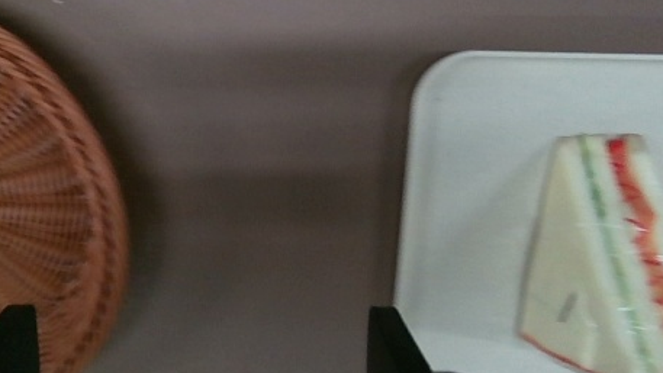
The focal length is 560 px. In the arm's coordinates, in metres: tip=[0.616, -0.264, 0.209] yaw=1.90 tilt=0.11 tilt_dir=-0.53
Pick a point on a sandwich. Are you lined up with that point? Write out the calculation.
Sandwich: pixel (608, 263)
Spot straight below the gripper: (255, 139)
Error right in the picture ≈ 0.196 m
Error up in the picture ≈ -0.053 m
Picture right, in the arm's axes = (cos(yaw), sin(yaw)) = (cos(1.90), sin(1.90)) = (-0.323, 0.946)
Picture up, in the arm's axes = (-sin(yaw), cos(yaw)) = (-0.946, -0.323)
Move = error right · picture right + error up · picture up = 0.196 · (-0.323, 0.946) + (-0.053) · (-0.946, -0.323) = (-0.013, 0.203) m
New position = tip + move = (0.616, -0.264) + (-0.013, 0.203) = (0.603, -0.061) m
Distance to move = √((-0.013)² + 0.203²) = 0.203 m
Lined up (within 0.02 m)? 0.203 ≥ 0.02, so no
